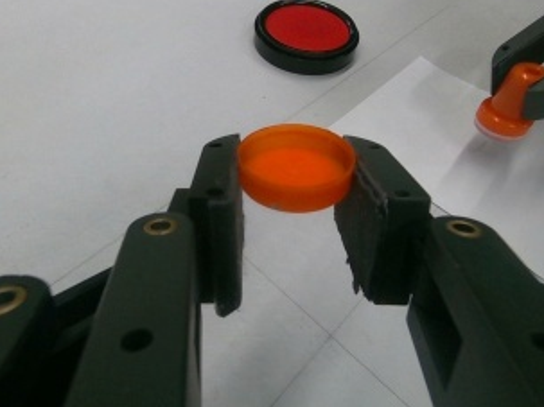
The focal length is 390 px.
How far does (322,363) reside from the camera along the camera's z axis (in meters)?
0.147

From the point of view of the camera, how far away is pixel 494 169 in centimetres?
21.6

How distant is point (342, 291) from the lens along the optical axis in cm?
16.5

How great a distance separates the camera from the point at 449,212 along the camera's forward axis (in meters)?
0.195

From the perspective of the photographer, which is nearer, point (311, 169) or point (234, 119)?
point (311, 169)

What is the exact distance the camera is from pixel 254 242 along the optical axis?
6.86 inches

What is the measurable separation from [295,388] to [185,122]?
0.471ft

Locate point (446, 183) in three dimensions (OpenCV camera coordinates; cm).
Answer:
(9.1, -1.0, 20.6)

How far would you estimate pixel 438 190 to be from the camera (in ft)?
0.665

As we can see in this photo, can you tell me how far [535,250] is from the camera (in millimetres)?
187

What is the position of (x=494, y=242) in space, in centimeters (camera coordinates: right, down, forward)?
(4.3, 0.8, 7.5)

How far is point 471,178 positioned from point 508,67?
0.057 meters

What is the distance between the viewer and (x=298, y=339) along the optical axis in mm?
151

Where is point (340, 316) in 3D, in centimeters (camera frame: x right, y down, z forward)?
(2.8, 4.6, 15.9)

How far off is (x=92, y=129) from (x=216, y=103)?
0.225ft

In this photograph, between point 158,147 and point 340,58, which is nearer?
point 158,147

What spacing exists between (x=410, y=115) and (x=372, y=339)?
0.459ft

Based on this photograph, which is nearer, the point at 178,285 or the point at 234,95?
the point at 178,285

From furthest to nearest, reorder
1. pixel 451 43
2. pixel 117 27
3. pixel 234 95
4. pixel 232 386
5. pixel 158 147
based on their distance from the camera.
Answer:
pixel 451 43, pixel 117 27, pixel 234 95, pixel 158 147, pixel 232 386

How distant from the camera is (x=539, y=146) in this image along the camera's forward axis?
0.231 m

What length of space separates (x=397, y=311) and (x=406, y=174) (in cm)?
8.9

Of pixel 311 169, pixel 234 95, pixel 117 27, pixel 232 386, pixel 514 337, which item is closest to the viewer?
pixel 514 337

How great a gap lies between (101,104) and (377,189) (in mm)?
180
